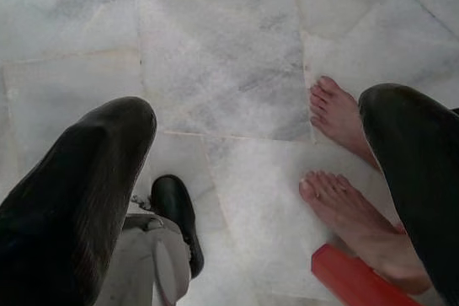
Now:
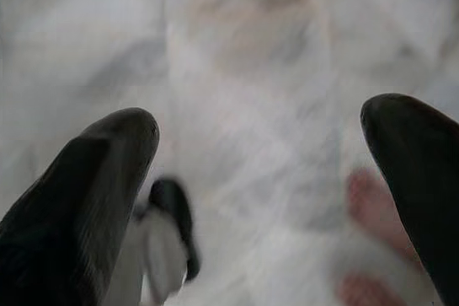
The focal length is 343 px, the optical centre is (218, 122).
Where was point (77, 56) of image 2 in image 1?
out of view
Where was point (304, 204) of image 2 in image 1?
[270, 112]
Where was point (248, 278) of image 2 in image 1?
[218, 188]
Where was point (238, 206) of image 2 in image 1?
[206, 118]
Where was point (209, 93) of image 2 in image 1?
[174, 9]
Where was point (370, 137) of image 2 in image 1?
on the gripper
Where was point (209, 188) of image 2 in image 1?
[177, 101]
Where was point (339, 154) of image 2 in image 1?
[304, 65]
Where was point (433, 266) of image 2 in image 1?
on the gripper
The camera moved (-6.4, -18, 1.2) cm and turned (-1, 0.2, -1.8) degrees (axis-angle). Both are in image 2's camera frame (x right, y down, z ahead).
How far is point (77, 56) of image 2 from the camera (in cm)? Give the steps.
Match in image 1: out of view, so can't triangulate
Estimated depth: about 65.5 cm
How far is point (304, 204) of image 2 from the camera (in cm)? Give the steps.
Match in image 1: (270, 112)
Lens distortion: small
With the camera's turn undone = (270, 112) rotated by (1, -0.2, 1.8) degrees = (269, 108)
Parallax in y = 108 - 204 = -96 px
Pixels from centre = 108 - 122 = -14 px
Depth = (focal length * move down - pixels from centre * move ahead) / parallax = (343 * (-18) - (-14) * 1.2) / (-96) = (-6174 - (-16.8)) / (-96) = -6157.2 / (-96) = 64.1 cm
